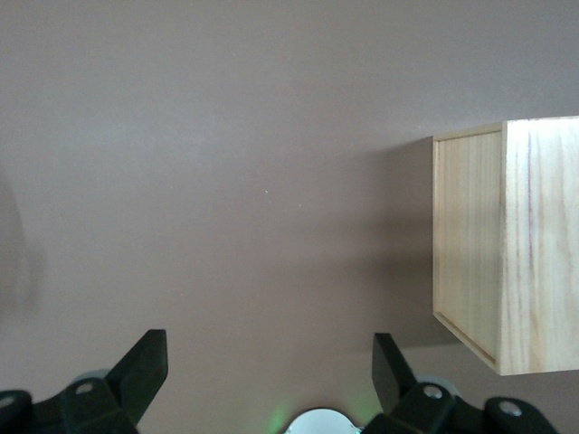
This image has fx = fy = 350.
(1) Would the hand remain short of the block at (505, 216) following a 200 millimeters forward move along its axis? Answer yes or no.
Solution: yes
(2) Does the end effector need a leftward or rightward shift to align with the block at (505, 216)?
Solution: Right.
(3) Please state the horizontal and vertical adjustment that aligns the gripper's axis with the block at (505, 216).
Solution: 283 millimeters to the right; 43 millimeters up.
